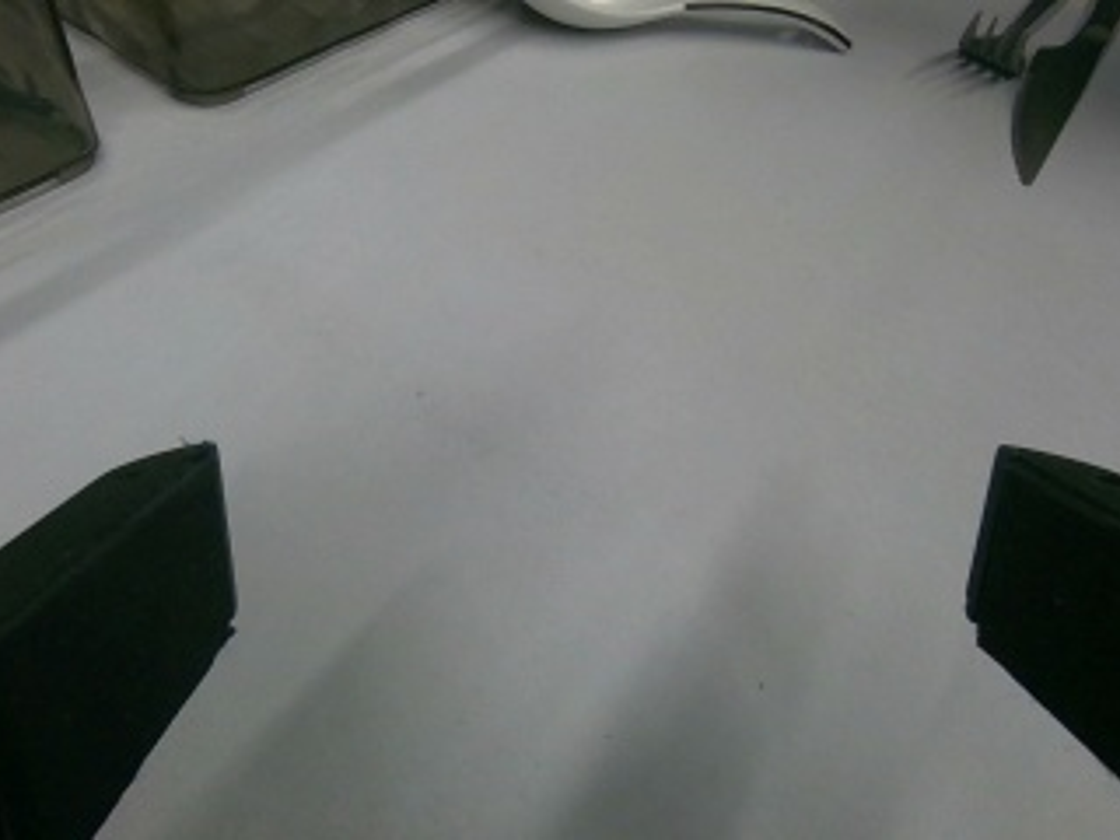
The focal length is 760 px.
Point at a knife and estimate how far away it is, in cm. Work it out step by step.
Location: (1058, 71)
Edges: (1029, 67), (1081, 95)
Apparent size = sqrt((1081 - 1029)**2 + (95 - 67)**2) = 59 px
True size ~ 2.1 cm
Depth = focal length * true size / apparent size = 760 * 2.1 / 59 = 27.1 cm
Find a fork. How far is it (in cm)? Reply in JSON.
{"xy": [992, 50], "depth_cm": 28.0}
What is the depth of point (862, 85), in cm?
25.7
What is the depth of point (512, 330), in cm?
16.6
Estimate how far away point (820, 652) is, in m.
0.133
